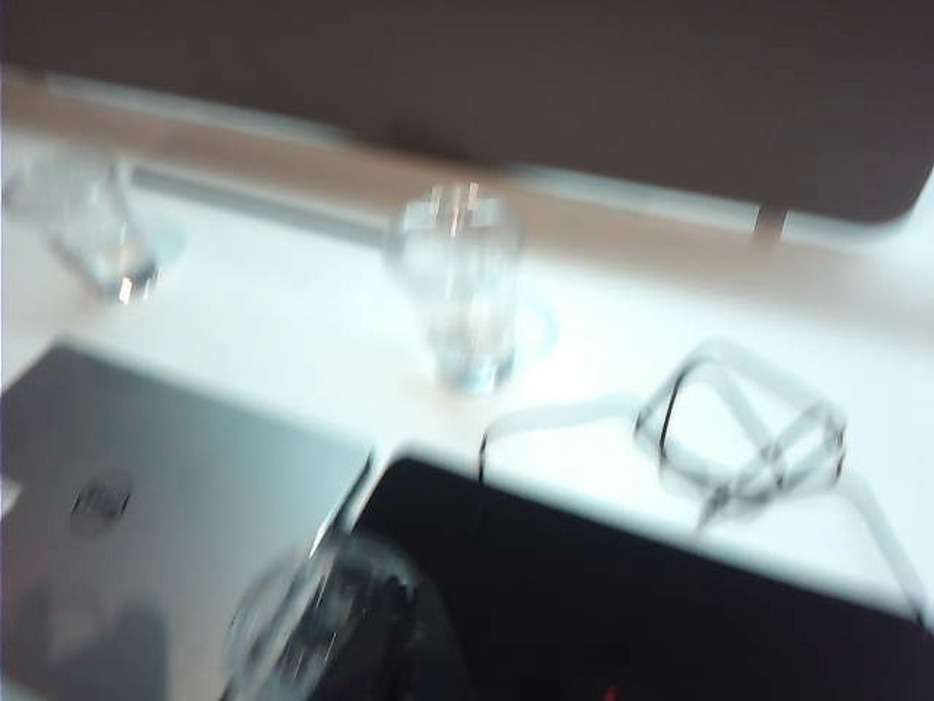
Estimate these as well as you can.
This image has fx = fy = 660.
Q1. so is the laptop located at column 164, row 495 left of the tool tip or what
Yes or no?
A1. yes

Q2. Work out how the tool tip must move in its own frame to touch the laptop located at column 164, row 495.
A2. 0.219 meters to the left, 0.257 meters down, 0.284 meters forward

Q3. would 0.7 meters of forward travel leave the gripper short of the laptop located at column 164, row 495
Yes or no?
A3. no

